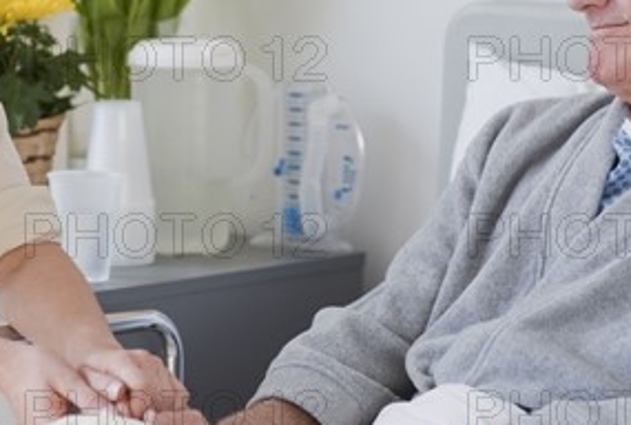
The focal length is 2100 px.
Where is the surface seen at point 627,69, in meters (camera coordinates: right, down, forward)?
(0.34, -0.16, 2.31)

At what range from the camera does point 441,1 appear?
3.07 metres

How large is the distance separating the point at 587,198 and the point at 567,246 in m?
0.06

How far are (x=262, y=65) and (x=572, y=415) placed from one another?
1.27m

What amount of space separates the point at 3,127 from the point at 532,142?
616 millimetres

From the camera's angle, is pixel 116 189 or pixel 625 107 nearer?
pixel 625 107

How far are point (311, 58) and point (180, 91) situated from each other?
0.72 ft

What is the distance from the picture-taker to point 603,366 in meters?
2.24

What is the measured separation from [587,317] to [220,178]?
100 centimetres

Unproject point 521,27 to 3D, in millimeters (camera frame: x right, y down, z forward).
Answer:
(273, -245, 2789)

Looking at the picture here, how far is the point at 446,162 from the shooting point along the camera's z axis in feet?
9.27

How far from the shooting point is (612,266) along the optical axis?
7.46 feet

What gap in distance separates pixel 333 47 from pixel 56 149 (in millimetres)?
452

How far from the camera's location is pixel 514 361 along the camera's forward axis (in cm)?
228

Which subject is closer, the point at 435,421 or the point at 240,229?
the point at 435,421

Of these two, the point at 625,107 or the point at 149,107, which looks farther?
the point at 149,107

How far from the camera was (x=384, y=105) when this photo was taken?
3177mm

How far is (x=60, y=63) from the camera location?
118 inches

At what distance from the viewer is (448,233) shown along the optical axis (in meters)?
2.50

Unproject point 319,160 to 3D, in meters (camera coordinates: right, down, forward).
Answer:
(0.01, -0.08, 3.11)

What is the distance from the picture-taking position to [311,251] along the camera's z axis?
10.3ft
